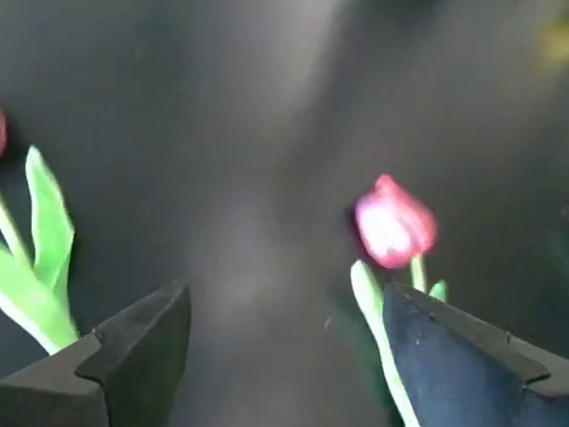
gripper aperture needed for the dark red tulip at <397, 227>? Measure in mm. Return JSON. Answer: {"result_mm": 46}
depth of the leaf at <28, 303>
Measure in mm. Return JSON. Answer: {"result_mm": 185}
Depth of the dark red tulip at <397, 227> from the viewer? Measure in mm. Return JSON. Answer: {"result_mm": 218}
